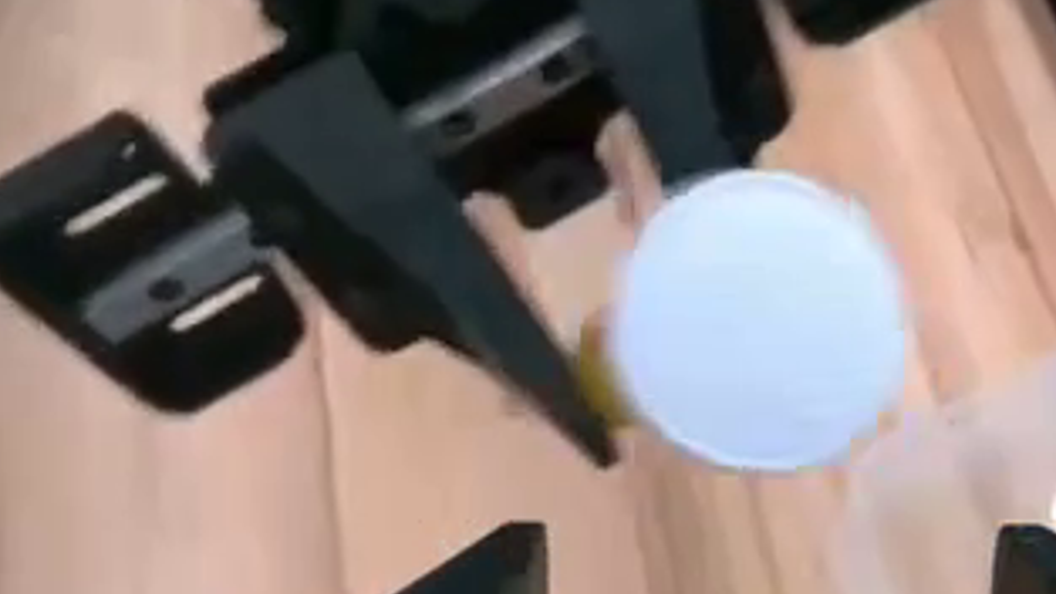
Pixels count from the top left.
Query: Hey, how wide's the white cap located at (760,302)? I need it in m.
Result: 0.023 m
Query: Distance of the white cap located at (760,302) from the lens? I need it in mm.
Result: Estimated at 85 mm.
